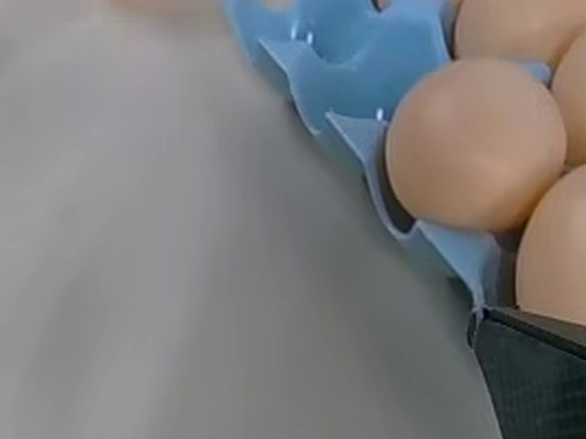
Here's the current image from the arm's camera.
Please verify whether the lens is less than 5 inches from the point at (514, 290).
No.
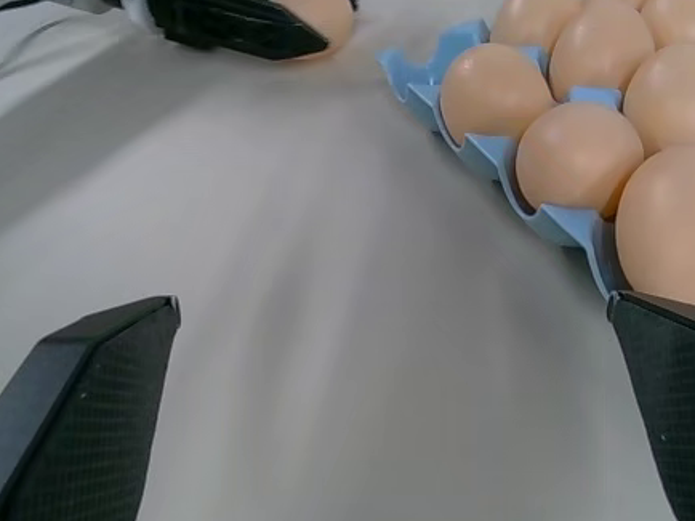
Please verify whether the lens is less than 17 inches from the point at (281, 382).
Yes.
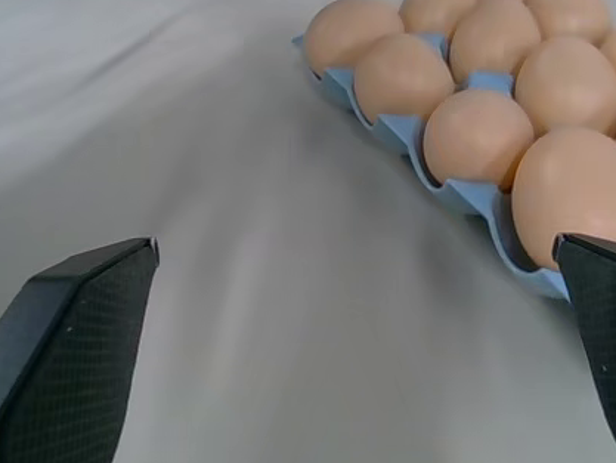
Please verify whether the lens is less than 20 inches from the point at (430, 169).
Yes.
